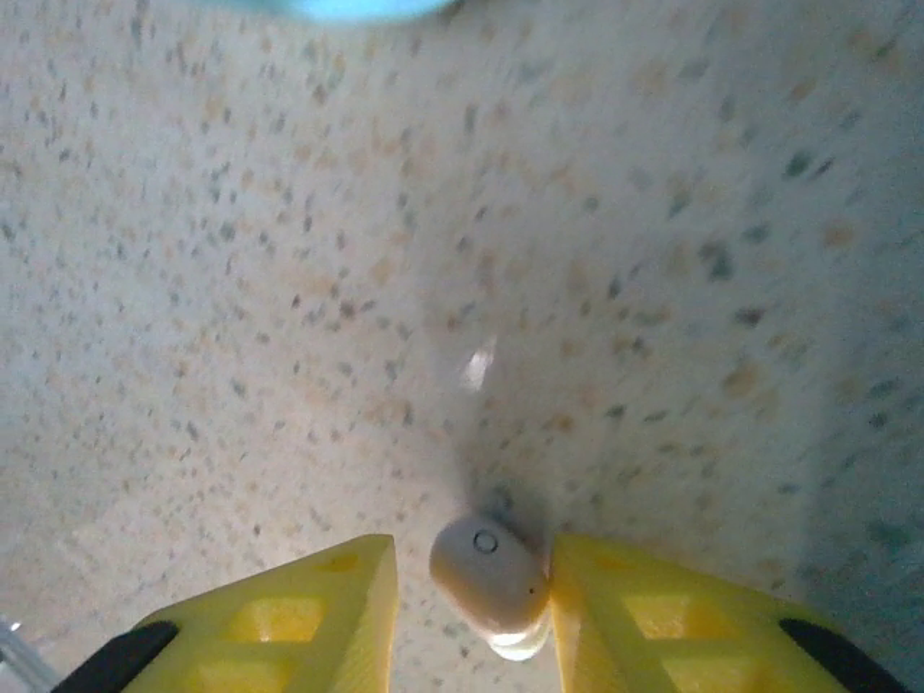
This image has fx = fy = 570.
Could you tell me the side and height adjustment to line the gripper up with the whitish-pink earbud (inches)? 0.1 inches right, 0.0 inches down
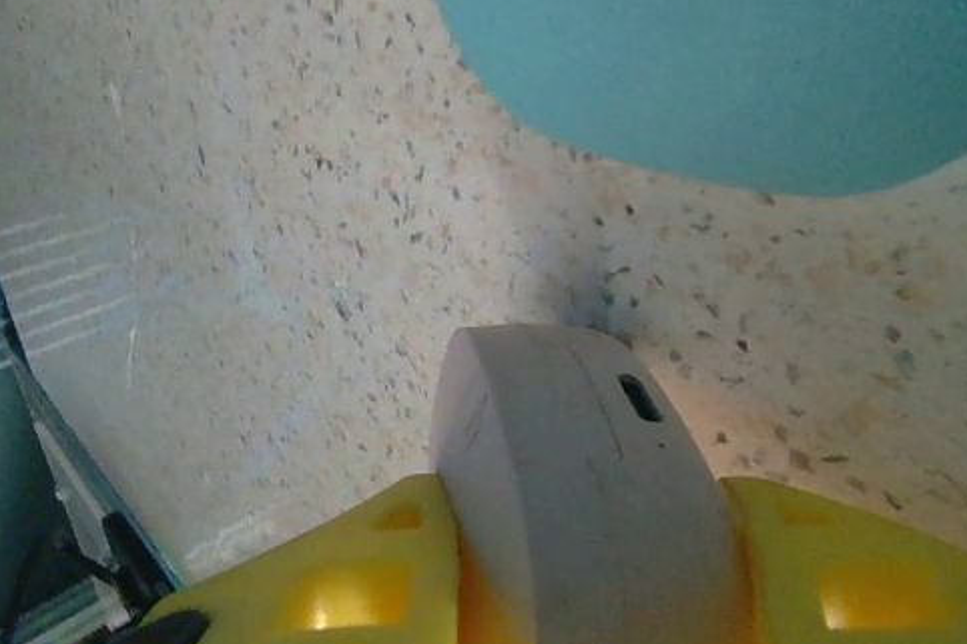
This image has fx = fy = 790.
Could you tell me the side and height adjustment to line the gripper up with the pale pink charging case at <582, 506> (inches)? 0.1 inches left, 0.6 inches up
